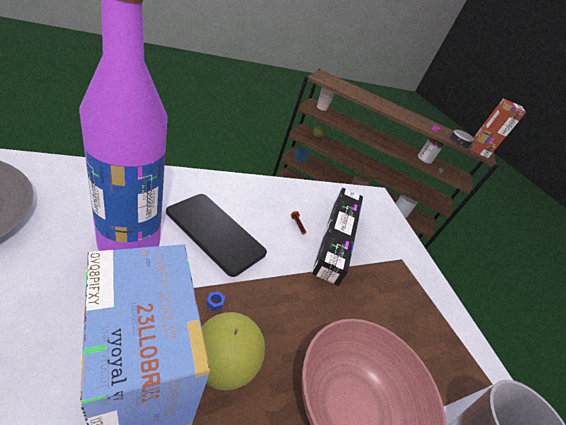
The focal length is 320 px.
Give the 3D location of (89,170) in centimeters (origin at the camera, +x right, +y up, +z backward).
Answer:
(-19.3, 4.2, -32.3)

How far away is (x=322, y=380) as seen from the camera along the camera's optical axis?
36.0 cm

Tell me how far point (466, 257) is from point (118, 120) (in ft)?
6.958

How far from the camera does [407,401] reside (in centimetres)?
35.3

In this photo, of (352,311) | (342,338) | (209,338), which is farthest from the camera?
(352,311)

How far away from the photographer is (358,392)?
0.364 meters

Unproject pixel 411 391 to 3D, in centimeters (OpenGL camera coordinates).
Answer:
(14.1, -19.6, -35.6)

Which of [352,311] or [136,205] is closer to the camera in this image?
[136,205]

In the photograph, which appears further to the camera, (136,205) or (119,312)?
(136,205)

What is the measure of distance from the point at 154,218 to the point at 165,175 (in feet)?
0.600

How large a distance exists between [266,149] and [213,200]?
5.632 ft

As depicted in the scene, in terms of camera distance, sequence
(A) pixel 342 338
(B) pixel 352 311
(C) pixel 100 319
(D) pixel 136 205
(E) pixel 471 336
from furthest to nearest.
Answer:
1. (E) pixel 471 336
2. (B) pixel 352 311
3. (A) pixel 342 338
4. (D) pixel 136 205
5. (C) pixel 100 319

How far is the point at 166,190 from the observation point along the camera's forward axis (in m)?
0.520

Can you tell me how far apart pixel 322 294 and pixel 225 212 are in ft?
0.633

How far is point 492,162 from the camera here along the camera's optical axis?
123.6 cm

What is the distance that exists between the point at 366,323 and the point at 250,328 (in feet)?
0.458

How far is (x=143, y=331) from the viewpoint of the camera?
0.188 meters

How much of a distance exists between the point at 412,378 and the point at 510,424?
0.357 ft

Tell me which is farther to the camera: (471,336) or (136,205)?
(471,336)

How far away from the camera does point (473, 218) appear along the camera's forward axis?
2330 mm

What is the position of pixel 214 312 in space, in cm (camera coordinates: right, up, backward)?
(-8.2, -12.0, -38.9)

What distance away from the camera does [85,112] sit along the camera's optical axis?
0.933 feet

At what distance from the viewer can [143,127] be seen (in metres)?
0.293
